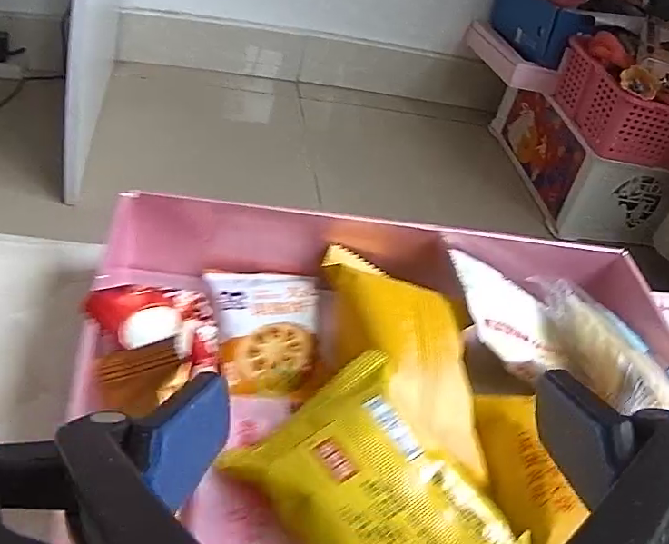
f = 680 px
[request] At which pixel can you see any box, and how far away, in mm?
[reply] x=243, y=236, 303 millimeters
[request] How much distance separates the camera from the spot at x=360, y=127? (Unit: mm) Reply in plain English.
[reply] The distance from the camera to the spot at x=360, y=127 is 1117 millimeters.
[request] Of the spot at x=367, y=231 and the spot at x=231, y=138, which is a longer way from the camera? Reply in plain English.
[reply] Of the spot at x=367, y=231 and the spot at x=231, y=138, the one with the larger depth is the spot at x=231, y=138.
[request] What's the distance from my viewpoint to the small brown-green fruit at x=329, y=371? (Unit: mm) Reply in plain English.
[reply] This photo doesn't show any small brown-green fruit.
